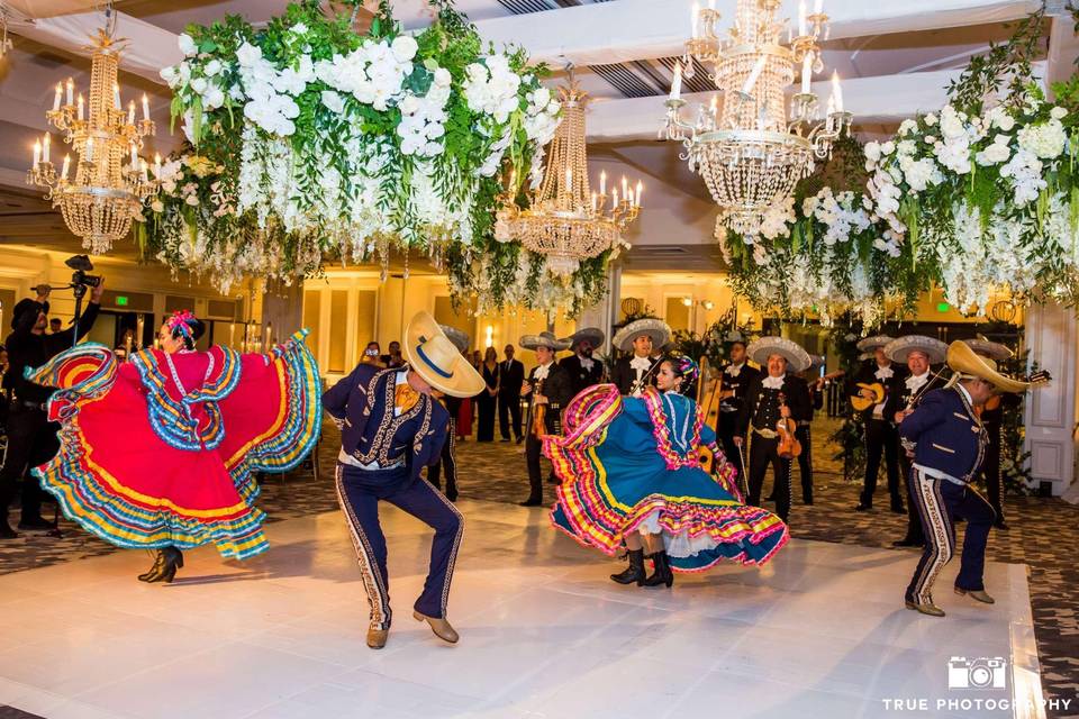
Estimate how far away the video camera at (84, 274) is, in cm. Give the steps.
Edges: (74, 255), (90, 288)
Physical size ≈ 24.1 cm
Apparent size = √((90 - 74)² + (288 - 255)²) = 37 px
Focal length ≈ 950 px
Depth = focal length · physical size / apparent size = 950 · 24.1 / 37 = 618.8 cm
